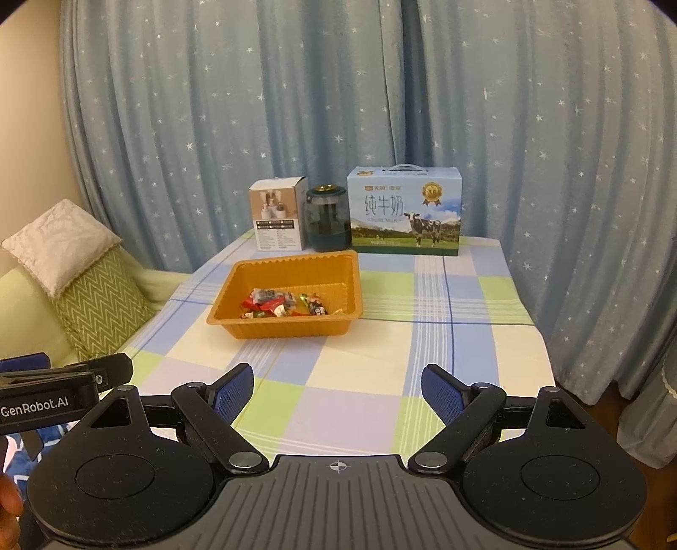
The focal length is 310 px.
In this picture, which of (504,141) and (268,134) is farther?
(268,134)

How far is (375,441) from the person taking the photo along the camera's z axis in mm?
379

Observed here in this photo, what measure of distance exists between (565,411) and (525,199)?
957 millimetres

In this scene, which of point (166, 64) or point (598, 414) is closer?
point (166, 64)

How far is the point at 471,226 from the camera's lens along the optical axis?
2.965 ft

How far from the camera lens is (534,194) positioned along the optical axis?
0.792 m

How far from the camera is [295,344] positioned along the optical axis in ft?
1.826

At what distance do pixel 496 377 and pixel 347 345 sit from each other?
258mm

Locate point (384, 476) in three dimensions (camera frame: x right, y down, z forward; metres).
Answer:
(0.009, 0.035, 0.053)

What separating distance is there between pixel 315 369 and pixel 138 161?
1.212 metres

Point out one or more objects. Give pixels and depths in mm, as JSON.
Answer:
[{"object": "white carton", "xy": [279, 216], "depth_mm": 824}, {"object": "orange plastic tray", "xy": [351, 275], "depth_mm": 613}, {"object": "blue milk box", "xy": [404, 212], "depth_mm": 741}, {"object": "dark green jar", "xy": [328, 218], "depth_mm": 797}]

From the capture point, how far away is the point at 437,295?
63.4 centimetres

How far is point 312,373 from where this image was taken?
49.4 centimetres

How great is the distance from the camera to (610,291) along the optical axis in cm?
86.4

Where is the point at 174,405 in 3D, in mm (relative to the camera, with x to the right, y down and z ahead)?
(-47, 33, 79)

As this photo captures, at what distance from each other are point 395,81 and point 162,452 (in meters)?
0.896

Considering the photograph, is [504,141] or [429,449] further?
[504,141]

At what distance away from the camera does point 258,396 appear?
46.1 cm
